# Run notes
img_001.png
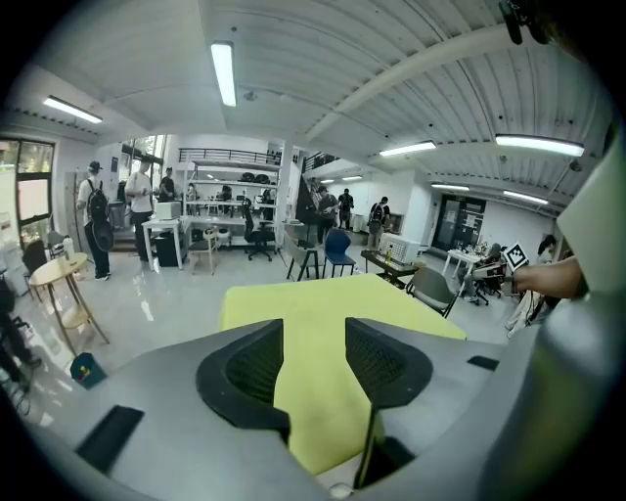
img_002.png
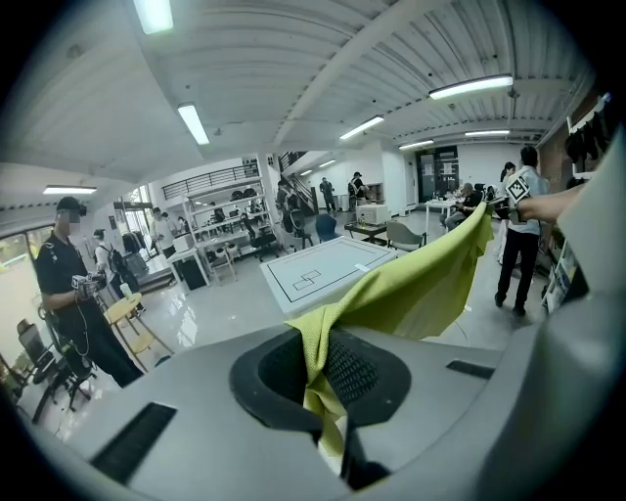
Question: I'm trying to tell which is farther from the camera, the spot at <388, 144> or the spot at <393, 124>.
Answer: The spot at <388, 144>

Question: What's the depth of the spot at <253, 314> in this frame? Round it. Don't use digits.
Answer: Seven feet

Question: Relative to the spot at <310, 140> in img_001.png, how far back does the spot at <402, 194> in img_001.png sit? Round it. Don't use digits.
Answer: Six feet

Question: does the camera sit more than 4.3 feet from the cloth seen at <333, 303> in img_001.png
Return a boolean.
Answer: False

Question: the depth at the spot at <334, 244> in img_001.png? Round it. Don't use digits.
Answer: Ten feet

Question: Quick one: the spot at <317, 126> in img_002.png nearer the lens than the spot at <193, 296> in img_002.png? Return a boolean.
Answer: False

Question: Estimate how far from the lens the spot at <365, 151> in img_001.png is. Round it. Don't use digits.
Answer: Sixteen feet

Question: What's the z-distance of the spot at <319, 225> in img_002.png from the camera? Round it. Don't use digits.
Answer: Twelve feet

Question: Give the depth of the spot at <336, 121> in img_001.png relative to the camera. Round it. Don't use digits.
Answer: Eleven feet

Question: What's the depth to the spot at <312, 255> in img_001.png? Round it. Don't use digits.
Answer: Seven feet

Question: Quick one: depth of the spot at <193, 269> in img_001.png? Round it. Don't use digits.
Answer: Eight feet

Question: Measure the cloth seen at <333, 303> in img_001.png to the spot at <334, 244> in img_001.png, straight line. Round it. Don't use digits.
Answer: Eight feet

